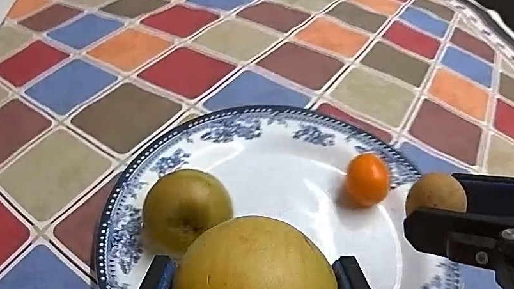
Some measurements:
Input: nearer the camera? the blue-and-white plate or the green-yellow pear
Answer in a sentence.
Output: The green-yellow pear is nearer the lens.
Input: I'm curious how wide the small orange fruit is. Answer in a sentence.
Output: My estimate is 0.029 metres.
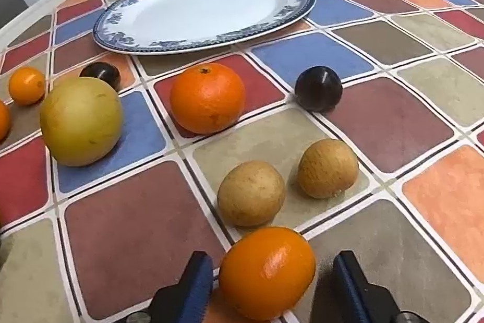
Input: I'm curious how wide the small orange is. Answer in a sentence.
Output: My estimate is 0.034 metres.
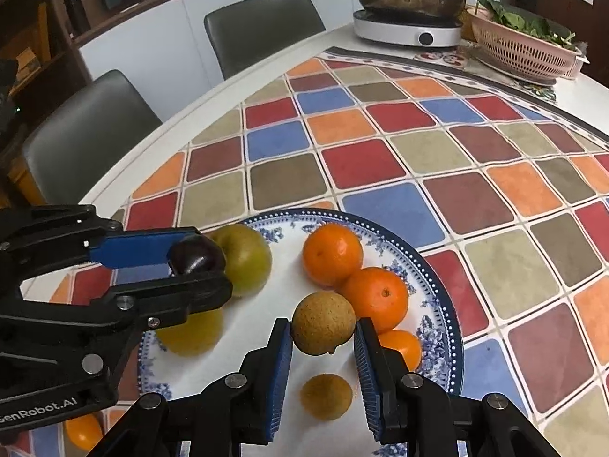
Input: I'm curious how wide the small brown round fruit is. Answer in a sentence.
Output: My estimate is 0.028 metres.
